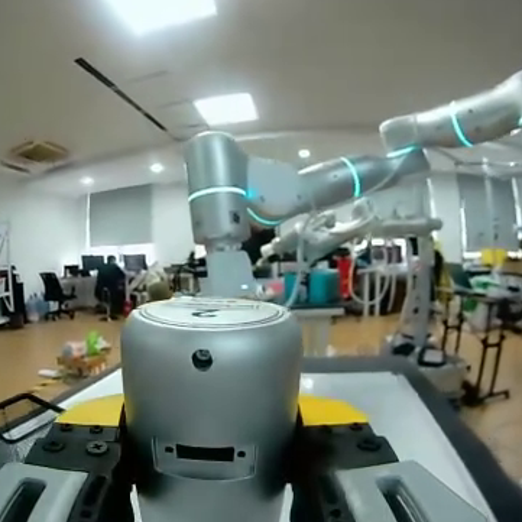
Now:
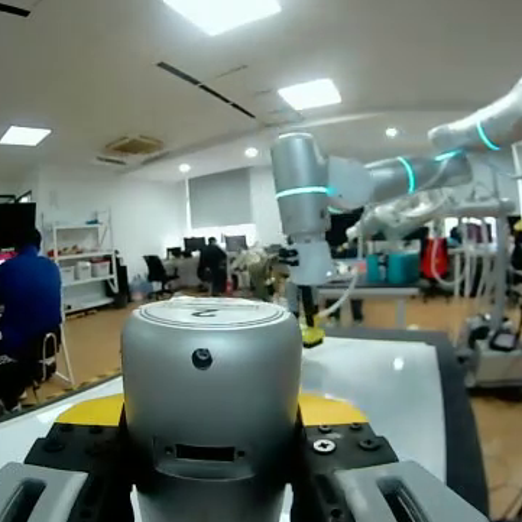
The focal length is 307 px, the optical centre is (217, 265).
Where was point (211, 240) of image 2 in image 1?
[110, 259]
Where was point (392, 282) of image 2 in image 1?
[313, 302]
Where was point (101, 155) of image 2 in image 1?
[5, 160]
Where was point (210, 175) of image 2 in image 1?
[112, 191]
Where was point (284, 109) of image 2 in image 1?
[196, 123]
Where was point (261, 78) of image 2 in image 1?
[178, 87]
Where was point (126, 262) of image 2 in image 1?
[22, 279]
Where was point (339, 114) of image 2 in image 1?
[251, 132]
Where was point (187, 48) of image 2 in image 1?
[109, 46]
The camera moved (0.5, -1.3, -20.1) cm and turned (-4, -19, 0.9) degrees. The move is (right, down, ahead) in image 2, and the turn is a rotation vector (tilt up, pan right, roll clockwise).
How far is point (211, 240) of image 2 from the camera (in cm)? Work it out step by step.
Same point in image 1: (110, 259)
Lens distortion: small
Corrected for the turn = (110, 259) rotated by (4, 19, -0.9) degrees = (215, 239)
Disparity in x = 215 - 211 = 4 px, too small to triangulate
Depth by eye: about 580.7 cm
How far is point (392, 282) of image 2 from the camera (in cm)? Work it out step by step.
Same point in image 1: (313, 302)
Lens distortion: too large to triangulate
Depth by eye: about 145.4 cm
